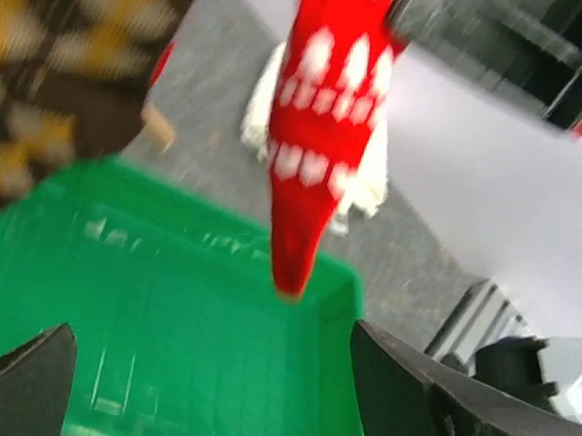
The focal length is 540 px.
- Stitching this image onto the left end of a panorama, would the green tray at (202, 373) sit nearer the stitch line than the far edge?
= no
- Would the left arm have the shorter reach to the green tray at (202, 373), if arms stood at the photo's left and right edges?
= yes
